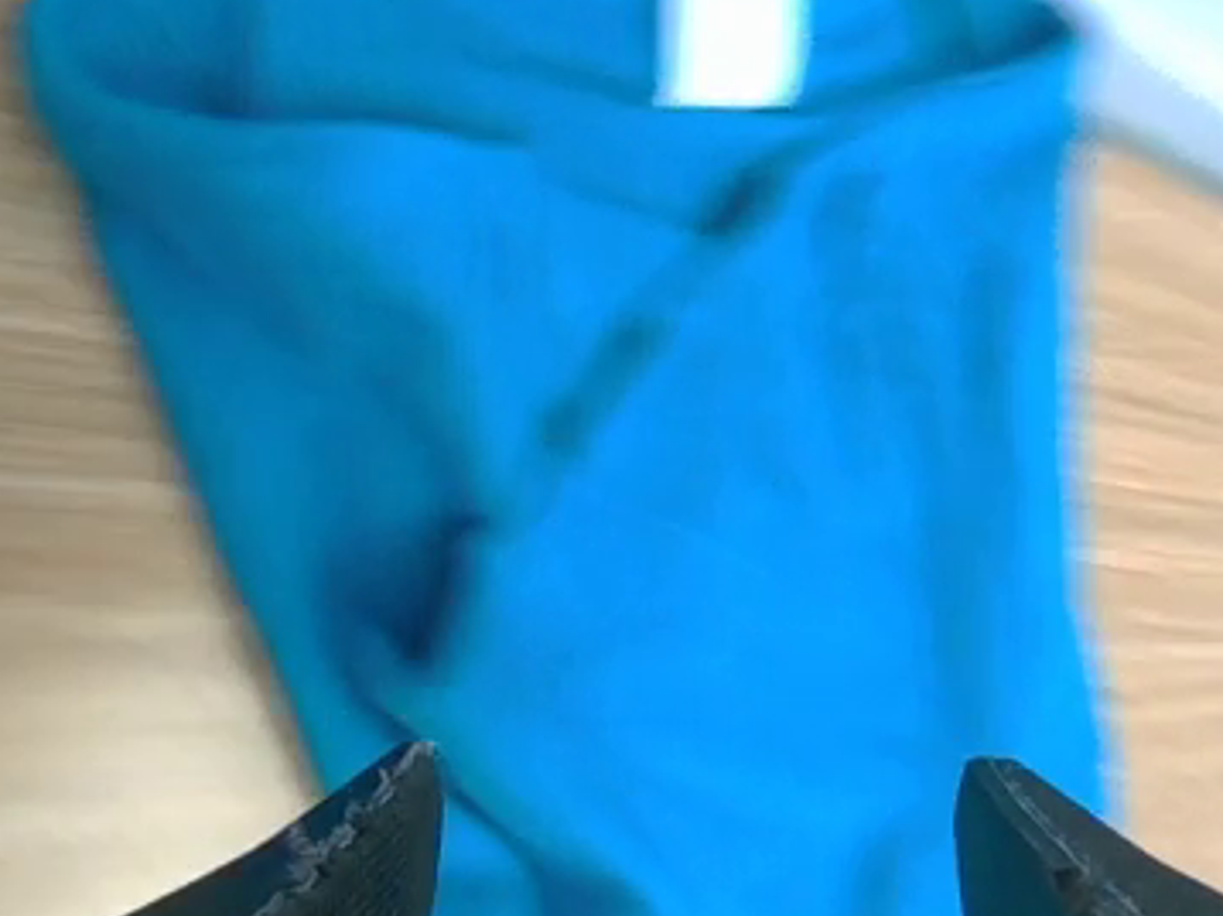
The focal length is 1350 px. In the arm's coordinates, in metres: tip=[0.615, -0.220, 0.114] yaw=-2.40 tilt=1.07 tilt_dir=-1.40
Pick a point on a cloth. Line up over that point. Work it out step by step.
Cloth: pixel (616, 425)
Where the gripper would land: (349, 715)
Gap right in the picture ≈ 0.051 m
Gap up in the picture ≈ 0.047 m
Picture right, in the arm's axes = (cos(yaw), sin(yaw)) = (cos(-2.40), sin(-2.40)) = (-0.737, -0.675)
Picture up, in the arm's axes = (-sin(yaw), cos(yaw)) = (0.675, -0.737)
Move = gap right × picture right + gap up × picture up = 0.051 × (-0.737, -0.675) + 0.047 × (0.675, -0.737) = (-0.006, -0.069) m
Target = tip + move = (0.615, -0.220) + (-0.006, -0.069) = (0.609, -0.289) m
Length of the move = √((-0.006)² + (-0.069)²) = 0.069 m
Lined up before moving (within 0.02 m)? 0.069 ≥ 0.02, so no
